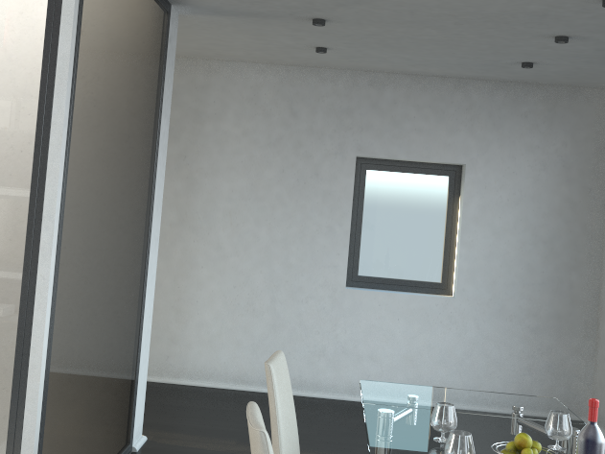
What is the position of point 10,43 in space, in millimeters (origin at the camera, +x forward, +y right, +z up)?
(3323, -1161, 726)

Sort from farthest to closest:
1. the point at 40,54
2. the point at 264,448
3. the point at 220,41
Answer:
the point at 220,41 > the point at 40,54 > the point at 264,448

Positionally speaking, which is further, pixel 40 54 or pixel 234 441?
pixel 234 441

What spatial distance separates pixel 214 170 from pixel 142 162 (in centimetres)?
233

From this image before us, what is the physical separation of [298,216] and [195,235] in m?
0.88

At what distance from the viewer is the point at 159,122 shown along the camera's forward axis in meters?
5.07

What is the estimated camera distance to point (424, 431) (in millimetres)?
3277

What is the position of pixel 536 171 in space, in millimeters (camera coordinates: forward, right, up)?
(6958, 1910, 456)

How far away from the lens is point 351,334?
277 inches

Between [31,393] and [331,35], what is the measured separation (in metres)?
3.23

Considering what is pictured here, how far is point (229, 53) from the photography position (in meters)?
6.64

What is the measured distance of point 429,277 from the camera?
7.23 metres

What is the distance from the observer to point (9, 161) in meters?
3.33

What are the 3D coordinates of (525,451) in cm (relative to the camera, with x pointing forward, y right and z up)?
(265, 68, -68)

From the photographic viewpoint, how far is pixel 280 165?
7038mm

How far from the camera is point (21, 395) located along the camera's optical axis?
3.34 metres

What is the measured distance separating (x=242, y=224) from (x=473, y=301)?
1996mm

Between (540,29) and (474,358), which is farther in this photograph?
(474,358)

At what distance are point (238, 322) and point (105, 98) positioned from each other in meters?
3.50

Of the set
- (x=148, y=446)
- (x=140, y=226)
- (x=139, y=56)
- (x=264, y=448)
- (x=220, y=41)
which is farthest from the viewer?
(x=220, y=41)

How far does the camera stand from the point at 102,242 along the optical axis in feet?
13.3

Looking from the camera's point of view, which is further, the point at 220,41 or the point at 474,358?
the point at 474,358

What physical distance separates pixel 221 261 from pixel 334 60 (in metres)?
1.89
